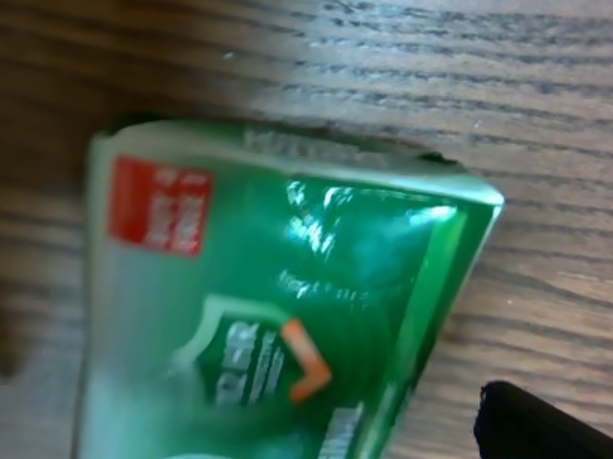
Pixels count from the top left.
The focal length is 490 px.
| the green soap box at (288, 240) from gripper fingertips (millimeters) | 46 |
